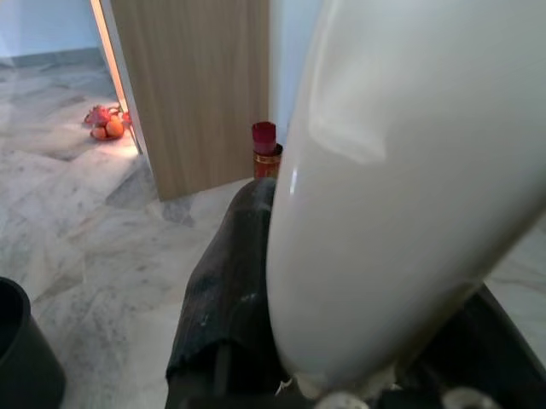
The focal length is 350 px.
**Question:** How far do you reckon pixel 450,250 is from pixel 70,239? (Unit: centimeters) Reply in plain English.
**Answer:** It comes to 123.8 cm.

**Question:** closest to cam between pixel 450,250 and pixel 70,239? Reply in plain English.
**Answer:** Pixel 450,250 is closer to the camera.

**Question:** How far away does pixel 215,371 sit from the point where this was shot? (Unit: centimeters) Reply in plain English.
**Answer:** It's 6.9 cm away.

**Question:** pixel 342,103 vs pixel 68,244, which is further away
Reply in plain English.
**Answer:** Pixel 68,244.

**Question:** Has pixel 228,82 got more than 230 cm of space between it and the camera? Answer yes or no.
**Answer:** No.

**Question:** What is the depth value of pixel 312,344? (Unit: centimeters) Reply in plain English.
**Answer:** Approximately 8.1 cm.

**Question:** How far is pixel 68,244 away from pixel 215,371? (Unit: centimeters) Reply in plain English.
**Answer:** roughly 119.4 cm

